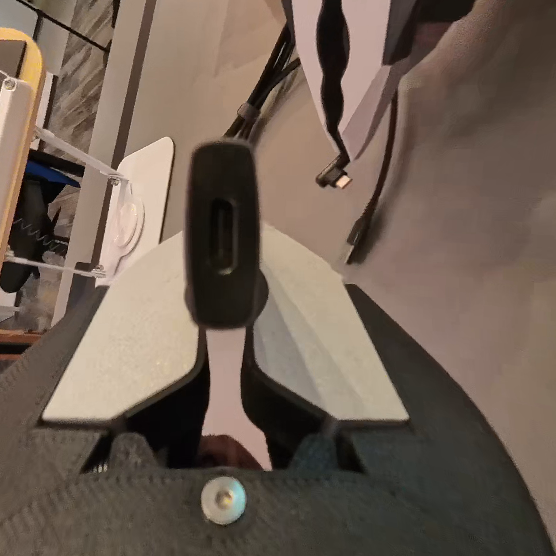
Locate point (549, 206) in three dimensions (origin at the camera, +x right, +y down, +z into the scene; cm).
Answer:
(12.1, -3.5, 18.2)

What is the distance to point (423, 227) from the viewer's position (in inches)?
8.53

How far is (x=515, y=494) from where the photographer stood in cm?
6.2

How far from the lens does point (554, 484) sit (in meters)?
0.171

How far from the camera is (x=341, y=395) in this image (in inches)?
2.79

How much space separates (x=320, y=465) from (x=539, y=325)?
160 millimetres

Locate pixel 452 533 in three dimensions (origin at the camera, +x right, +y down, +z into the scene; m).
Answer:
(0.021, 0.032, 0.052)

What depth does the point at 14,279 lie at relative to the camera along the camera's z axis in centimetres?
153.2

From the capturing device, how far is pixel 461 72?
0.214m

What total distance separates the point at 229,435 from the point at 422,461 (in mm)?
251

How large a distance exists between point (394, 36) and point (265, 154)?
179mm

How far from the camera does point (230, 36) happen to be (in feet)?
1.222

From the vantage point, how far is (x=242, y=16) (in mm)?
363

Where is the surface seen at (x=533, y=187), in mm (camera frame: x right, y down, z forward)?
(118, -45, 187)

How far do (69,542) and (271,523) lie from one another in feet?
0.085

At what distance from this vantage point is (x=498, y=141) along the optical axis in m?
0.198

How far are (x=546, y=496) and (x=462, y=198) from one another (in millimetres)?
137
